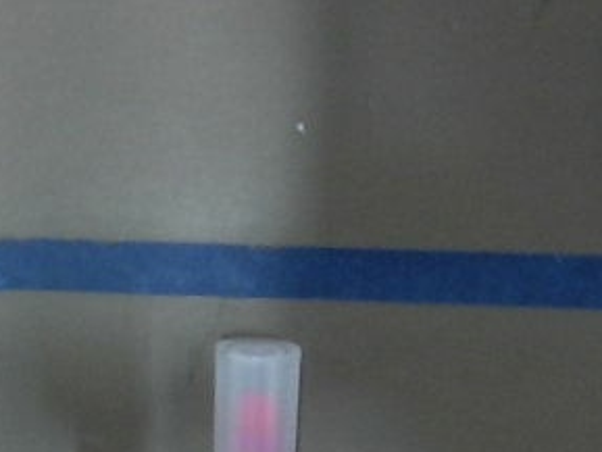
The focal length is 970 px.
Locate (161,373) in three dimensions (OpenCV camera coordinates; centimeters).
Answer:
(-2.6, 2.8, 18.1)

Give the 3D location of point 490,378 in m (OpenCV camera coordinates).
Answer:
(0.035, 0.028, 0.181)

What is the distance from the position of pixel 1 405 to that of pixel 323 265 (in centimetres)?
6.8

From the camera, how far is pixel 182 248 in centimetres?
17.8

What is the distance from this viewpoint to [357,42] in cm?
17.5

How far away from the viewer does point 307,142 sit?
0.579 ft

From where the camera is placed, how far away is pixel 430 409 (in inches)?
7.15

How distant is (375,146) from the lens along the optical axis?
17.7 centimetres

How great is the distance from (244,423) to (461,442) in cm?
4.1

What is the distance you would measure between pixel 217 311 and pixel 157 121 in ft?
0.119

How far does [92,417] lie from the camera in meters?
0.182

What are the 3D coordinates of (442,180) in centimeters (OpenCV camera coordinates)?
(2.5, -0.8, 17.7)

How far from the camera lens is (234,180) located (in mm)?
177

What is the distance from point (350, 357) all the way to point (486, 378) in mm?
25

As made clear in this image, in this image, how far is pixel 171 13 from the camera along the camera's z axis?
17.4 centimetres

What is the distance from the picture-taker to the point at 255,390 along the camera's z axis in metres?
0.176

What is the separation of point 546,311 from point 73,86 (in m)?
0.095

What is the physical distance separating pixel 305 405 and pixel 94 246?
0.163ft
